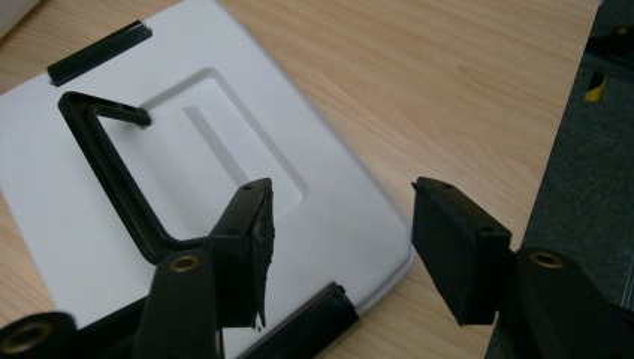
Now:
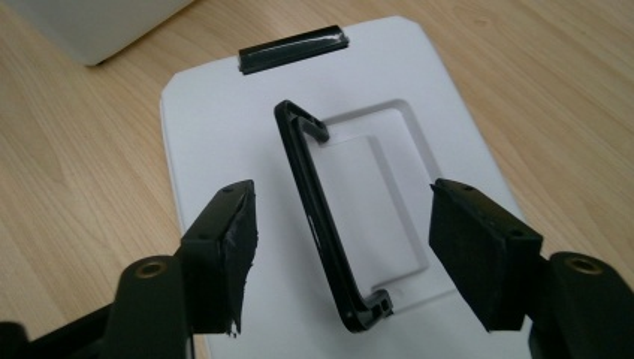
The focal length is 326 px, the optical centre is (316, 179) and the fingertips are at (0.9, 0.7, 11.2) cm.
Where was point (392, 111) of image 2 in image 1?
[206, 80]
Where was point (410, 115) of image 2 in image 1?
[221, 79]
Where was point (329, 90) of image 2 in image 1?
[141, 77]
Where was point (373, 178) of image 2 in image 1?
[197, 142]
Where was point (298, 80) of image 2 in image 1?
[110, 77]
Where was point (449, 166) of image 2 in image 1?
[263, 113]
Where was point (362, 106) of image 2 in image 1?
[175, 83]
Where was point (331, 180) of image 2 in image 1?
[153, 153]
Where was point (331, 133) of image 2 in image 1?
[153, 115]
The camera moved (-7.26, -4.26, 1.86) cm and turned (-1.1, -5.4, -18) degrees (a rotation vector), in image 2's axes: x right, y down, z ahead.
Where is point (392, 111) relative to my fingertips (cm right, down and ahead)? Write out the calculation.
Match in image 1: (206, 80)
Lens distortion: small
Without the rotation = (206, 80) rotated by (1.1, 5.4, 18) degrees = (274, 51)
Shift in x = 274 - 392 = -118 px
Pixels from centre = 274 - 316 = -42 px
Depth = (focal length · move right - pixels from centre · move ahead) / shift = (326 · (-7.26) - (-42) · 1.86) / (-118) = (-2366.76 - (-78.12)) / (-118) = -2288.64 / (-118) = 19.4 cm
Right of the camera = (x - centre x) · depth / focal length = (392 - 316) · 19.4 / 326 = 4.5 cm
Down from the camera = (y - centre y) · depth / focal length = (111 - 179) · 19.4 / 326 = -4.0 cm
Offset = (right, down, depth) - fingertips = (4.5, -4.0, 19.4) - (0.9, 0.7, 11.2) = (3.6, -4.7, 8.2) cm
Would closing now pinch that exact spot? no
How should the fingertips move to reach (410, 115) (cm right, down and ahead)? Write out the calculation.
Match in image 1: (221, 79)
Lens distortion: small
Without the rotation = (221, 79) rotated by (1.1, 5.4, 18) degrees = (288, 55)
Shift in x = 288 - 410 = -122 px
Pixels from centre = 288 - 316 = -28 px
Depth = (focal length · move right - pixels from centre · move ahead) / shift = (326 · (-7.26) - (-28) · 1.86) / (-122) = (-2366.76 - (-52.08)) / (-122) = -2314.68 / (-122) = 19.0 cm
Right of the camera = (x - centre x) · depth / focal length = (410 - 316) · 19.0 / 326 = 5.5 cm
Down from the camera = (y - centre y) · depth / focal length = (115 - 179) · 19.0 / 326 = -3.7 cm
Offset = (right, down, depth) - fingertips = (5.5, -3.7, 19.0) - (0.9, 0.7, 11.2) = (4.6, -4.4, 7.8) cm
Would closing now pinch that exact spot? no
